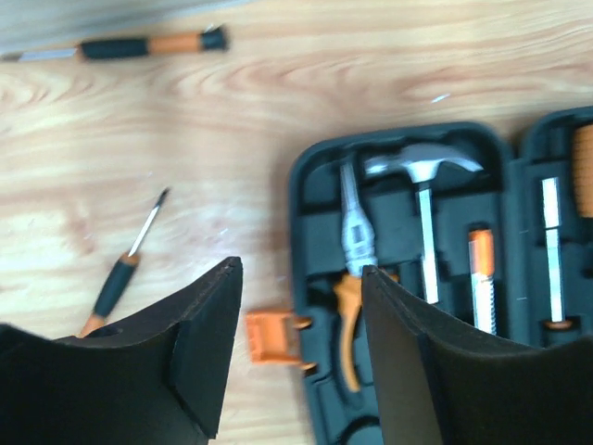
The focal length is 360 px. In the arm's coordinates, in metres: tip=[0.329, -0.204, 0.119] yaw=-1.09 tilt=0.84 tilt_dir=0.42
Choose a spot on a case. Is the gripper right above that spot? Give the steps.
Case: pixel (498, 198)
Where the gripper would land: (294, 252)
Error right in the image ≈ 0.129 m
Error up in the image ≈ 0.036 m
Image right, in the arm's axes = (cos(yaw), sin(yaw)) = (cos(-1.09), sin(-1.09)) = (0.462, -0.887)
Image up, in the arm's axes = (-sin(yaw), cos(yaw)) = (0.887, 0.462)
Move = error right × image right + error up × image up = 0.129 × (0.462, -0.887) + 0.036 × (0.887, 0.462) = (0.092, -0.098) m
Goal = tip + move = (0.329, -0.204) + (0.092, -0.098) = (0.421, -0.302) m
Distance to move = √(0.092² + (-0.098)²) = 0.134 m
Lined up (within 0.02 m)? 0.134 ≥ 0.02, so no
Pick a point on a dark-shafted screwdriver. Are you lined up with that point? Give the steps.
Dark-shafted screwdriver: pixel (120, 275)
Where the gripper would land: (294, 252)
Error right in the image ≈ -0.116 m
Error up in the image ≈ -0.021 m
Image right, in the arm's axes = (cos(yaw), sin(yaw)) = (cos(-1.09), sin(-1.09)) = (0.462, -0.887)
Image up, in the arm's axes = (-sin(yaw), cos(yaw)) = (0.887, 0.462)
Move = error right × image right + error up × image up = -0.116 × (0.462, -0.887) + (-0.021) × (0.887, 0.462) = (-0.072, 0.093) m
Goal = tip + move = (0.329, -0.204) + (-0.072, 0.093) = (0.257, -0.111) m
Distance to move = √((-0.072)² + 0.093²) = 0.118 m
Lined up (within 0.02 m)? 0.118 ≥ 0.02, so no
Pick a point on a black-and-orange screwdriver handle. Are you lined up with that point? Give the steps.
Black-and-orange screwdriver handle: pixel (208, 41)
Where the gripper would land: (294, 252)
Error right in the image ≈ -0.057 m
Error up in the image ≈ 0.131 m
Image right, in the arm's axes = (cos(yaw), sin(yaw)) = (cos(-1.09), sin(-1.09)) = (0.462, -0.887)
Image up, in the arm's axes = (-sin(yaw), cos(yaw)) = (0.887, 0.462)
Move = error right × image right + error up × image up = -0.057 × (0.462, -0.887) + 0.131 × (0.887, 0.462) = (0.090, 0.111) m
Goal = tip + move = (0.329, -0.204) + (0.090, 0.111) = (0.419, -0.093) m
Distance to move = √(0.090² + 0.111²) = 0.143 m
Lined up (within 0.02 m)? 0.143 ≥ 0.02, so no
